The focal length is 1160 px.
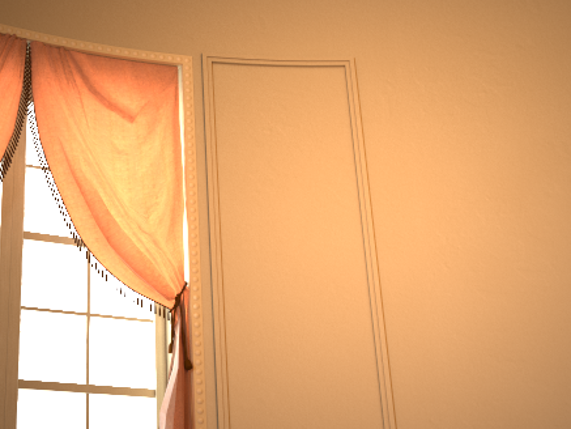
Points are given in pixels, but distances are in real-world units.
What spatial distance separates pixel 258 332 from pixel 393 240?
723 millimetres

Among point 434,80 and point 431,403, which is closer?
point 431,403

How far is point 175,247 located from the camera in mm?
4782

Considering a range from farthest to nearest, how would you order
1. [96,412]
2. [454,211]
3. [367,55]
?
1. [367,55]
2. [454,211]
3. [96,412]

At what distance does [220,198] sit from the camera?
4918 millimetres

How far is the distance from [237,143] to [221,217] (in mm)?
369

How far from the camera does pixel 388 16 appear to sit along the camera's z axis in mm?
5426

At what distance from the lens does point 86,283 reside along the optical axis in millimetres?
4803

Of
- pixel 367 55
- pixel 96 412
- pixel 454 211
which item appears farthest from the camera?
pixel 367 55

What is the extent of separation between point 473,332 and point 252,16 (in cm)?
179

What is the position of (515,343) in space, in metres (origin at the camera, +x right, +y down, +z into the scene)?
(0.94, 0.53, 4.72)

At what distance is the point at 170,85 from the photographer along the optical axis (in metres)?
5.12

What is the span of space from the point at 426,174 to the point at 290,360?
1.05 meters

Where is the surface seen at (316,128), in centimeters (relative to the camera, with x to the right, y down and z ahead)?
(14, -38, 515)

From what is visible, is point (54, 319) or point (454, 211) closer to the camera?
point (54, 319)

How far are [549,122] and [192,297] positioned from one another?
69.4 inches

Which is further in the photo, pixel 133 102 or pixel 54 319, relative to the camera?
pixel 133 102

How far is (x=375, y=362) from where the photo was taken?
470 cm

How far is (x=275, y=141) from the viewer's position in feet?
16.7

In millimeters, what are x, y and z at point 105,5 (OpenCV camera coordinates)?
(-796, -923, 5155)

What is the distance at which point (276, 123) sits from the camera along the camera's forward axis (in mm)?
5129

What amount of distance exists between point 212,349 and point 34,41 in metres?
1.51

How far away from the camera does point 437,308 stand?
4806mm
